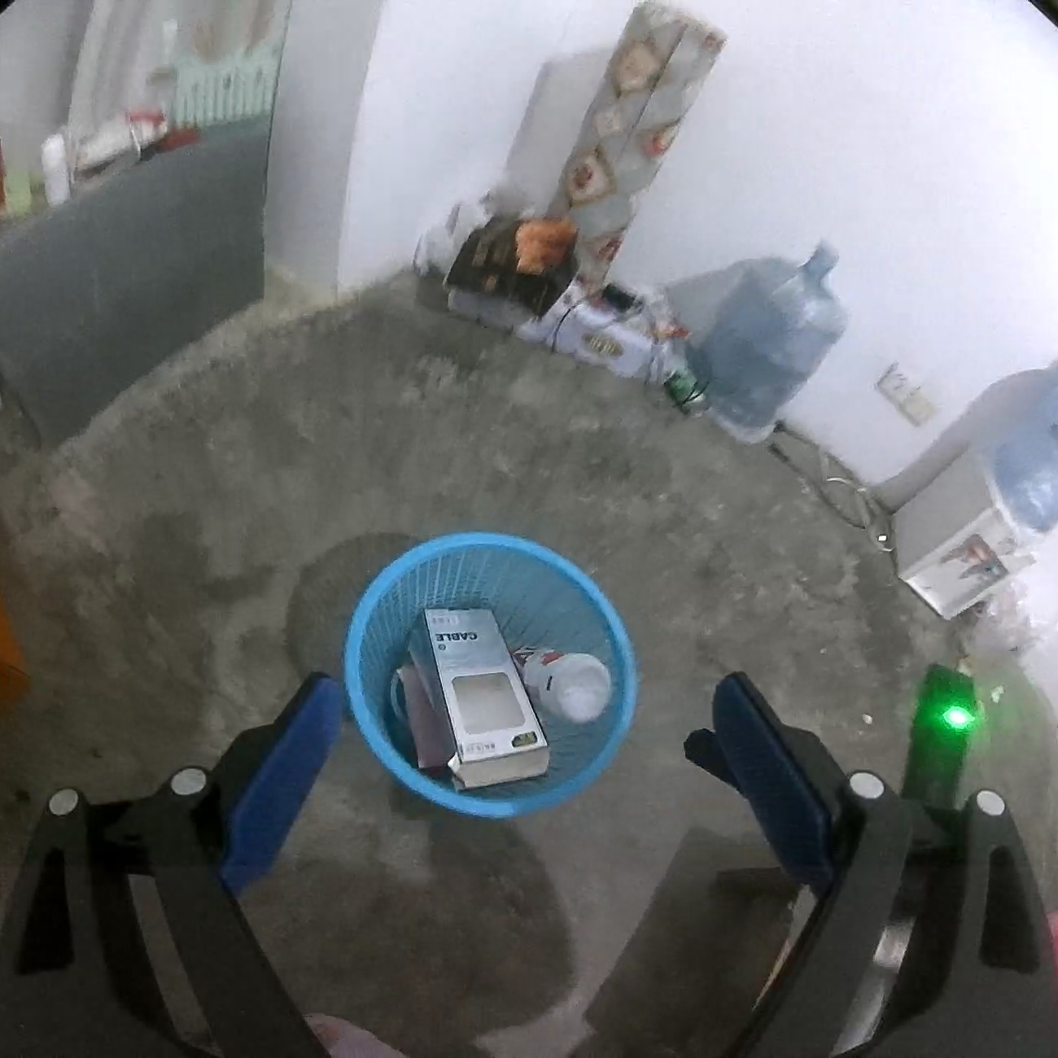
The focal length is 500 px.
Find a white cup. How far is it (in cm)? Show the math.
Location: (579, 688)
Edge pixels: (558, 719), (563, 653)
Apparent span = sqrt((563 - 558)^2 + (719 - 653)^2) = 66 px
Physical span ≈ 6.6 cm
Depth = focal length * physical span / apparent span = 500 * 6.6 / 66 = 50.0 cm
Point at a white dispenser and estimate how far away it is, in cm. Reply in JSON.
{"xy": [953, 538], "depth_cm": 86.1}
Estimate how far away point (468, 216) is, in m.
0.976
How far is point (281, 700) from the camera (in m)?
0.524
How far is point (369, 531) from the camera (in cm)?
67.1
